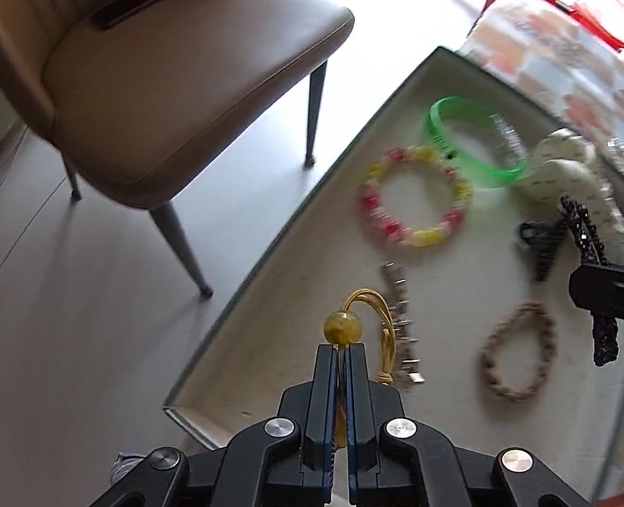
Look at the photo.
which nearer the spot at (331,232) vs the spot at (191,263):
the spot at (331,232)
depth of the spot at (614,221):
17.7 centimetres
depth at the spot at (146,272):
76.1 centimetres
